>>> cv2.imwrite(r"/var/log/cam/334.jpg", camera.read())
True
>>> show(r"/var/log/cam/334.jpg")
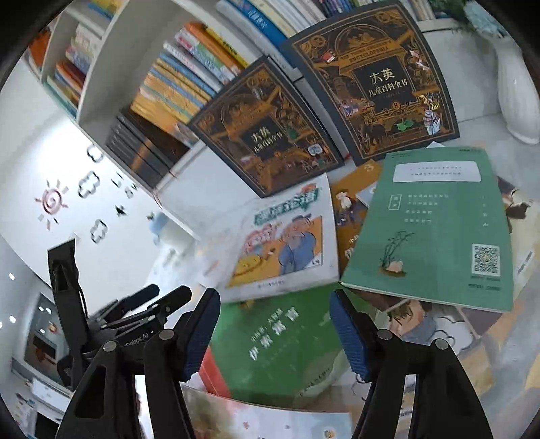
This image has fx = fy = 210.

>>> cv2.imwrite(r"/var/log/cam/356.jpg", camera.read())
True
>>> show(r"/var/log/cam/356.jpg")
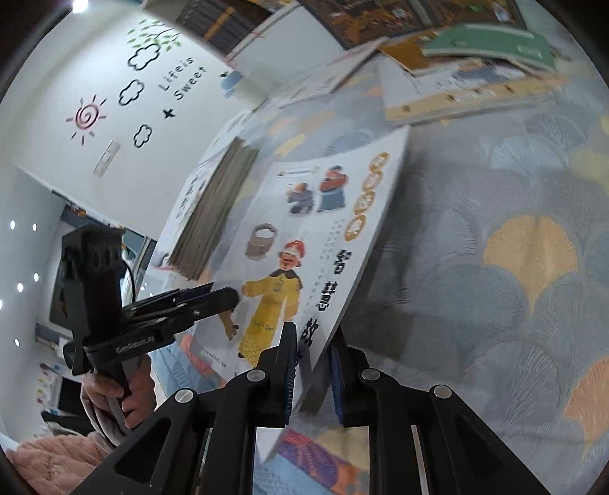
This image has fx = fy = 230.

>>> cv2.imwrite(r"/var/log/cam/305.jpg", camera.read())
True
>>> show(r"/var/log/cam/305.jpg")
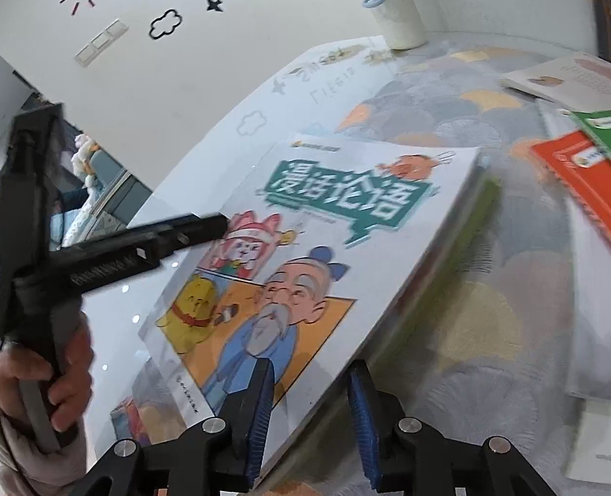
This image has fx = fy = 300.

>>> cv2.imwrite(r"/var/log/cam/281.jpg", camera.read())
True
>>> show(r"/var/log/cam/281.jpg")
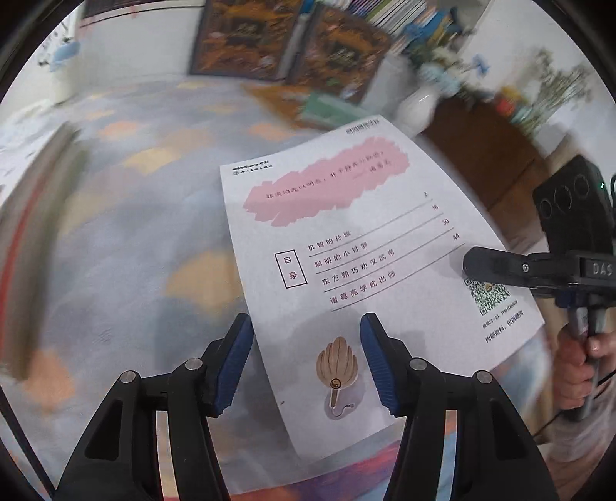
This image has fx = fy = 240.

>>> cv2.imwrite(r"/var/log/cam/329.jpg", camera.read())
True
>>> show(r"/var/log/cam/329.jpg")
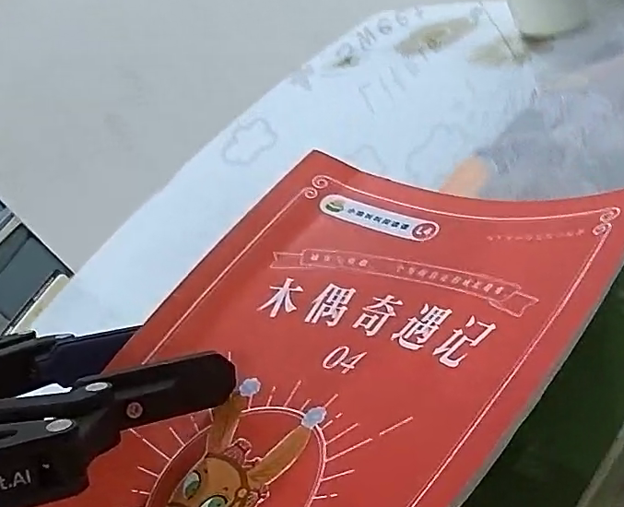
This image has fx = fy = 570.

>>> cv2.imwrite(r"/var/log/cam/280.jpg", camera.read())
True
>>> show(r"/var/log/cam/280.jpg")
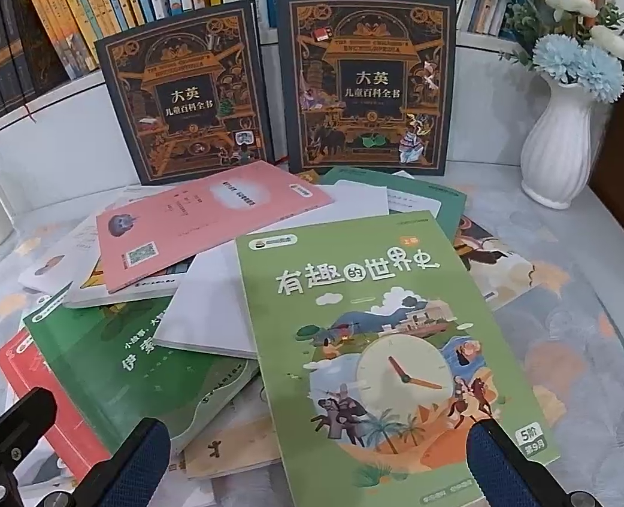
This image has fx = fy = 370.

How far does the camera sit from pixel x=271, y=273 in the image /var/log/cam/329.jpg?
0.222 metres

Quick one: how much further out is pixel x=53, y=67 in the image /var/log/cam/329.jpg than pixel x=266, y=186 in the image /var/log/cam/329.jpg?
0.792 metres

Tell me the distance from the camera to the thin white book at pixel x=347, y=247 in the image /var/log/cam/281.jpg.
0.157 metres

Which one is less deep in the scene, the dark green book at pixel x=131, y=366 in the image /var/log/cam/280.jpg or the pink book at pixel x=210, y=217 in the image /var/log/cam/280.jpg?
the dark green book

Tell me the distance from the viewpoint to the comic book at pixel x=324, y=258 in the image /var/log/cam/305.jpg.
0.156 metres

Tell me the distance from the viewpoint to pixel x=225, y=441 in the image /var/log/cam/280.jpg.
0.195 metres

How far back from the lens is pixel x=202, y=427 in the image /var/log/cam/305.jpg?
0.070 metres

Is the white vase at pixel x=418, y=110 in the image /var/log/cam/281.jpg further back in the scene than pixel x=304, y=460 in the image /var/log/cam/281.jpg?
yes

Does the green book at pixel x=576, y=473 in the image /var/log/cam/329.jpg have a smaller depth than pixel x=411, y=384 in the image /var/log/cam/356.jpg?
no

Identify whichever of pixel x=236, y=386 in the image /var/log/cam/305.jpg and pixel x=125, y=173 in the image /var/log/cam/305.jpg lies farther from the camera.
pixel x=125, y=173 in the image /var/log/cam/305.jpg

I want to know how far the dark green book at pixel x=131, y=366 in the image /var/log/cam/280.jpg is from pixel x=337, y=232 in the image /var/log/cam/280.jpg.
0.184 metres

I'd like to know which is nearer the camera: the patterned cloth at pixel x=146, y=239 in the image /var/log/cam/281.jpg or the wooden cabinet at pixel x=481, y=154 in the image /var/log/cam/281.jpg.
the patterned cloth

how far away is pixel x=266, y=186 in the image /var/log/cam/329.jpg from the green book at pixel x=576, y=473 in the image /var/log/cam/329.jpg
0.350 metres

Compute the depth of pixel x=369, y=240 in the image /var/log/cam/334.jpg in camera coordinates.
0.194 metres

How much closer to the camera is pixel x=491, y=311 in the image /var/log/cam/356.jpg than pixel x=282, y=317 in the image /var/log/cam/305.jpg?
0.063 metres

